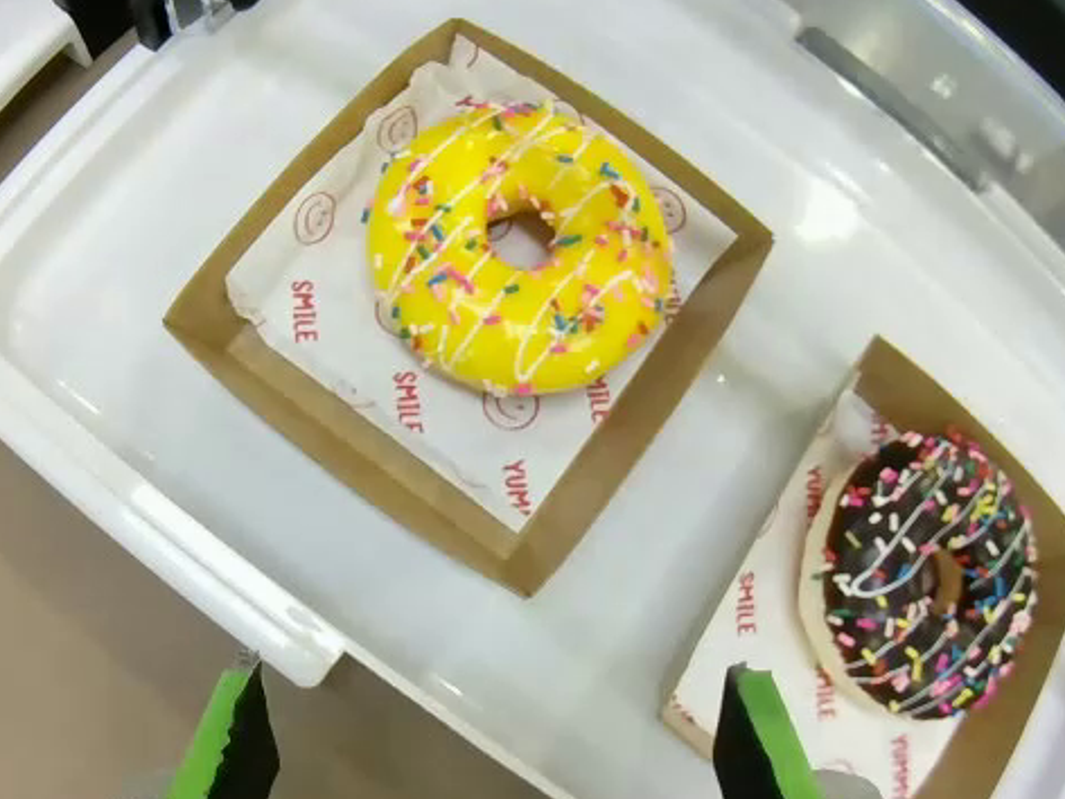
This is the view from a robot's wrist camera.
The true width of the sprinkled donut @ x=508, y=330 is 3.5in.
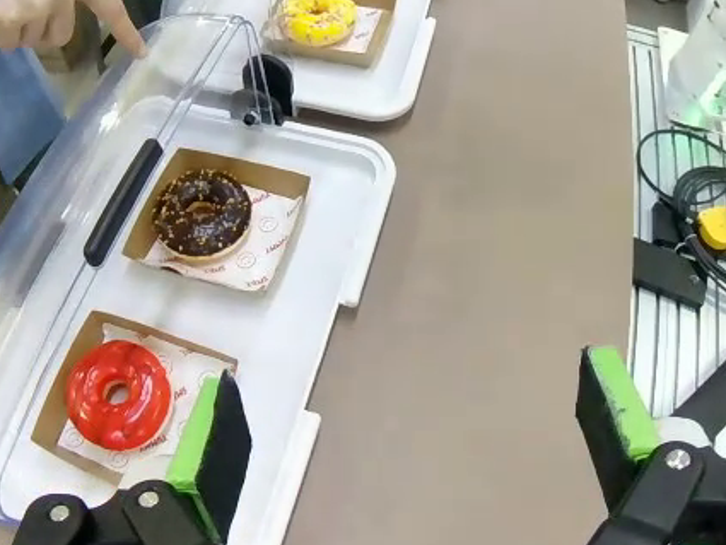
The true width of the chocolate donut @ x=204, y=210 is 3.6in.
